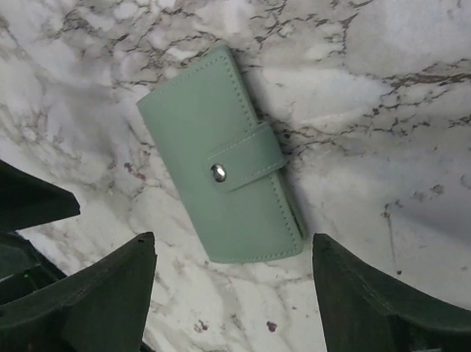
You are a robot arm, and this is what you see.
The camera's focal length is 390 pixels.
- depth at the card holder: 19 cm
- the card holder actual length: 11 cm
